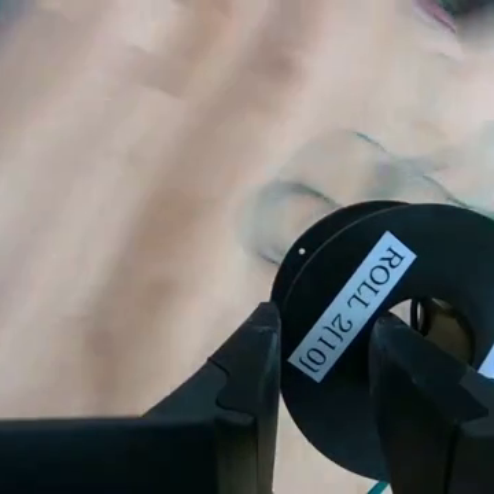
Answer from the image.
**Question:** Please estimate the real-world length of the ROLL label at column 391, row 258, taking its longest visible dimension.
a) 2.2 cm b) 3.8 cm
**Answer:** b)

